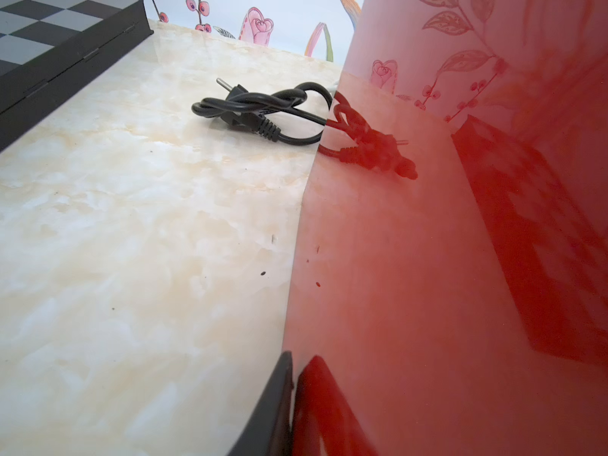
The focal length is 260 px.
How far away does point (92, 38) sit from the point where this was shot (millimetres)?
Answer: 267mm
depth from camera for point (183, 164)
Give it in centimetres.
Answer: 23.0cm
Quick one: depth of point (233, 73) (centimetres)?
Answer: 33.3cm
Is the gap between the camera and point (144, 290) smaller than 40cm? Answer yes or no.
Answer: yes
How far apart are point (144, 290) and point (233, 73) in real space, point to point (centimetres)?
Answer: 27.8cm
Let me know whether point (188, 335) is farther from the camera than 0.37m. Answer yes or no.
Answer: no
